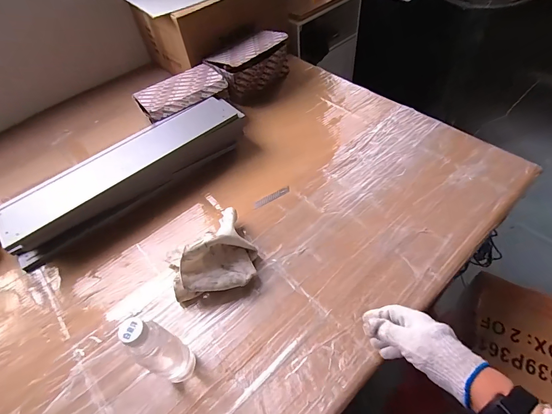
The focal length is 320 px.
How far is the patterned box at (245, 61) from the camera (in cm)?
101.9
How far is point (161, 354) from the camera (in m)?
0.44
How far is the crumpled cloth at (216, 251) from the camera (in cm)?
63.4
